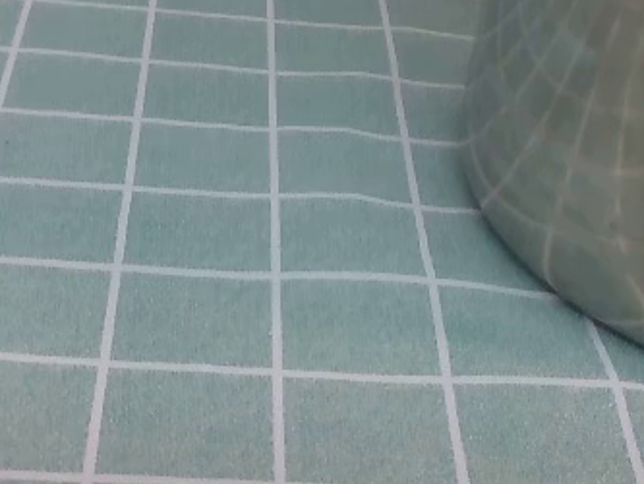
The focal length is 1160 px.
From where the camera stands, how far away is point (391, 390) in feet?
1.113

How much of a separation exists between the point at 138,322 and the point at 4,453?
2.40 inches

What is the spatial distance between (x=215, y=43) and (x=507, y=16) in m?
0.156

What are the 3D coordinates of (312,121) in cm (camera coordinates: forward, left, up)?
(44.7, 0.4, 4.6)

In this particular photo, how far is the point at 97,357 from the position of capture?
0.337 meters

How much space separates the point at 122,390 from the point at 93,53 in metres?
0.186

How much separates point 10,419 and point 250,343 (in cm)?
7.3

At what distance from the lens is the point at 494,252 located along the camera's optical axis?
395mm

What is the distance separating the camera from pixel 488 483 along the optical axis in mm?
316

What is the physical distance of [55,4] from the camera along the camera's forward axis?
495mm

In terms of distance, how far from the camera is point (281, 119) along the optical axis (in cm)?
44.6

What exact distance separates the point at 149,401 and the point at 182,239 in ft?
0.242

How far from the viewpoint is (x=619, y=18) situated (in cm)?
31.4

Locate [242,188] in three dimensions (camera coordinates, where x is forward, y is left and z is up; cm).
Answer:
(40.8, 2.8, 1.9)

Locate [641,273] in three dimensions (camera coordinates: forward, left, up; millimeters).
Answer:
(347, -94, -10)

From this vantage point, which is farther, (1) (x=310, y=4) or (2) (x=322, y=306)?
(1) (x=310, y=4)

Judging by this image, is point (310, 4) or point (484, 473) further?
point (310, 4)

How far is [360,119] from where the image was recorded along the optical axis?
0.451m

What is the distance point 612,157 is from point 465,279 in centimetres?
6.9

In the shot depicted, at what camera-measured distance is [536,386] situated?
0.347 metres
